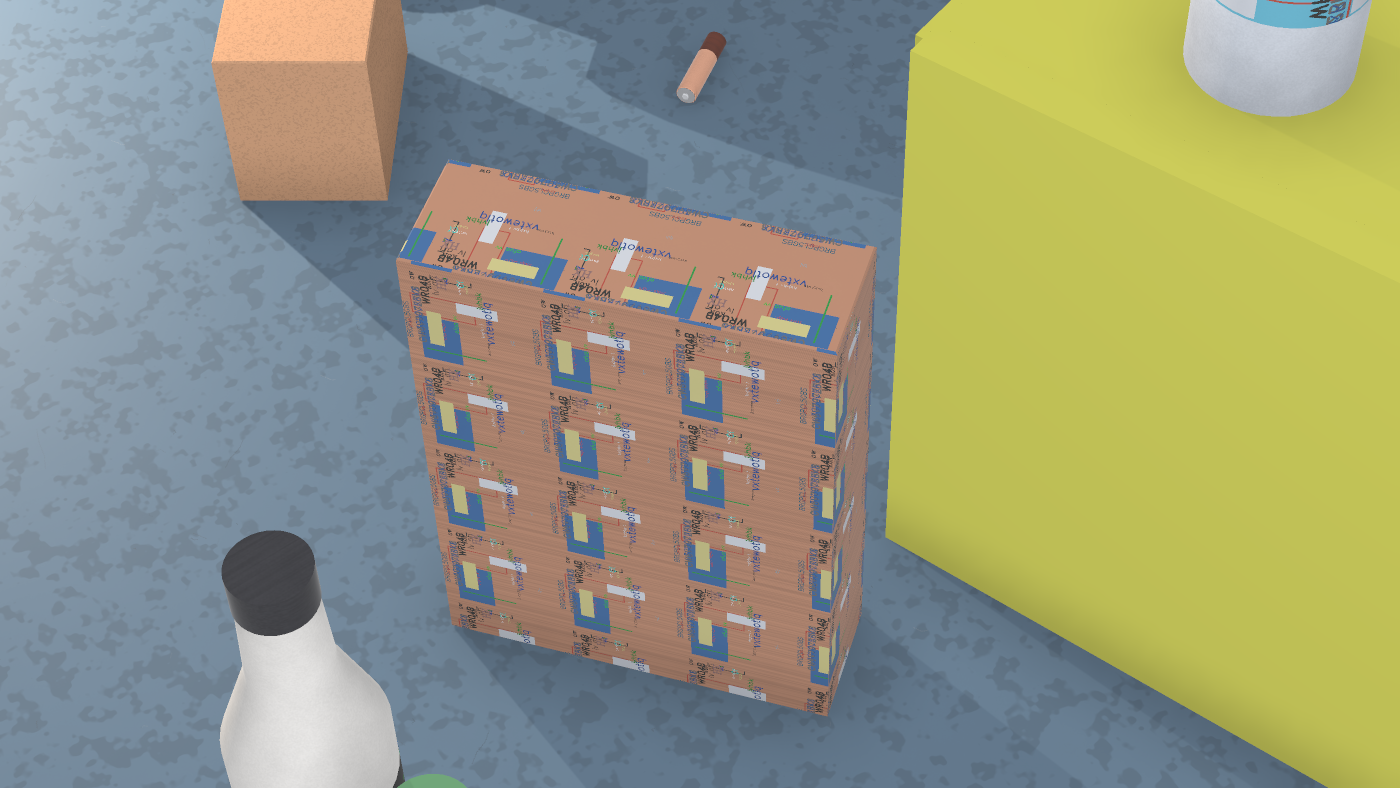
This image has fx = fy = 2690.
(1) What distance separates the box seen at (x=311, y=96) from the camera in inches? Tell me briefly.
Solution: 49.0 inches.
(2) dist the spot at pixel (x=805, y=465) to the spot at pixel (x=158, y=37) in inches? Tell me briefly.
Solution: That's roughly 21.6 inches.
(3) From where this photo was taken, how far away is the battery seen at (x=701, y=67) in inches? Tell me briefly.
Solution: The depth is 52.7 inches.
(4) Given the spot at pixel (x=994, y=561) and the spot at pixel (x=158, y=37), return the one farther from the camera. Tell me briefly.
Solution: Probably the spot at pixel (x=158, y=37).
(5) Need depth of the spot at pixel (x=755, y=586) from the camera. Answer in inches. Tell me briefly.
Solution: 41.1 inches from the camera.
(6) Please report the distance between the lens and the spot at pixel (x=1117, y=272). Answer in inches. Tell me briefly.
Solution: I'd estimate 37.5 inches.
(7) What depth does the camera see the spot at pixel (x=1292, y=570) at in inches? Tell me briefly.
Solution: Roughly 39.2 inches.
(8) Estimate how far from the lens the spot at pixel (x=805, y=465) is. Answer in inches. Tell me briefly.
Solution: I'd say 38.5 inches.
